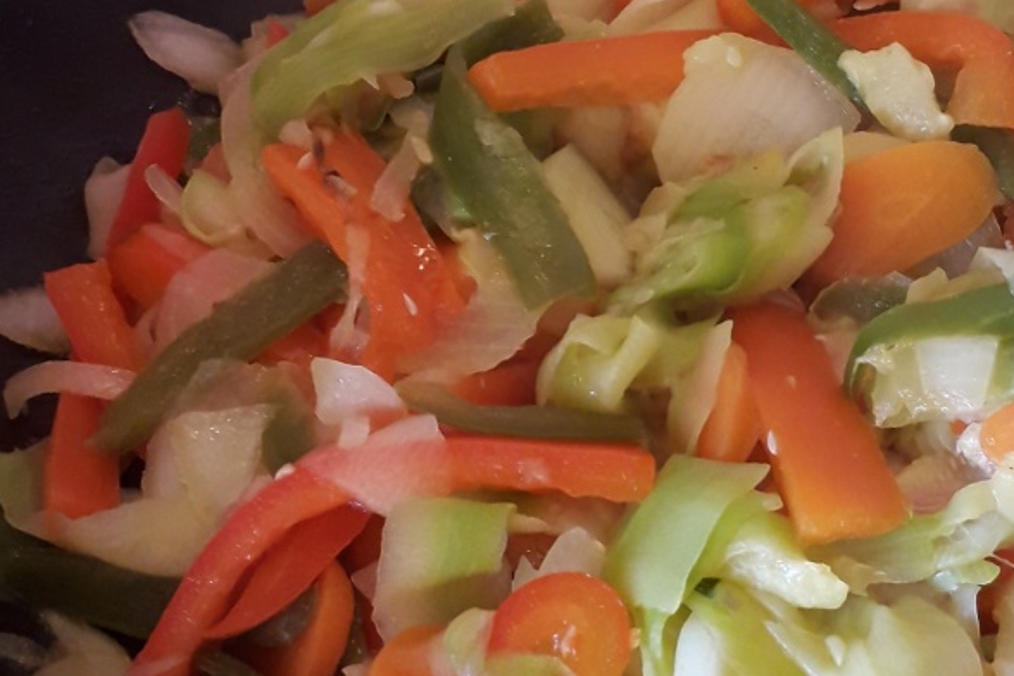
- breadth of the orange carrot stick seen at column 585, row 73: 0.4in.
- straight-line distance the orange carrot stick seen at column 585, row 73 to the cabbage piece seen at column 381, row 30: 1.4in.
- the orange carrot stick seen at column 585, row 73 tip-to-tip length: 1.6in.
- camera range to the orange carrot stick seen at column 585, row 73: 15.7in.
